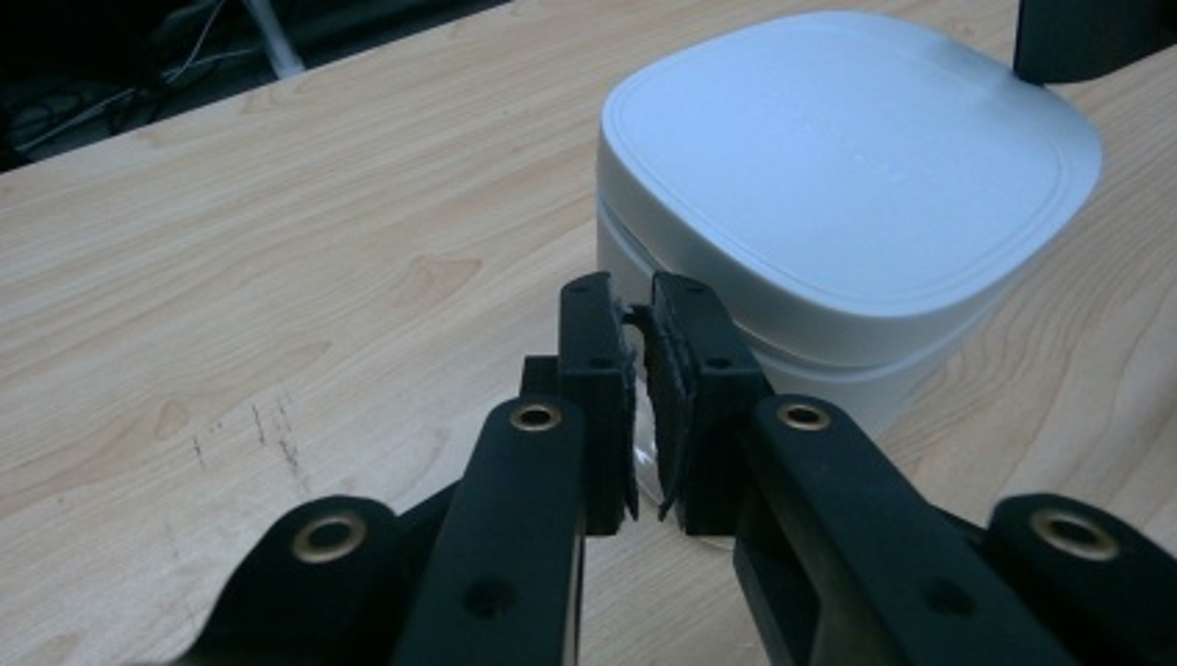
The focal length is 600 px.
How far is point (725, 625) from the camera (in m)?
0.169
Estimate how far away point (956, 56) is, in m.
0.123
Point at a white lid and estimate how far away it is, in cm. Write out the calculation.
Position in the image: (845, 173)
Opposite edges: (681, 54), (1004, 285)
Span in the image = √((1004 − 681)² + (285 − 54)²) = 397 px
Actual span ≈ 7.5 cm
Distance = focal length × actual span / span in the image = 600 × 7.5 / 397 = 11.3 cm
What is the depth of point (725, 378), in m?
0.073
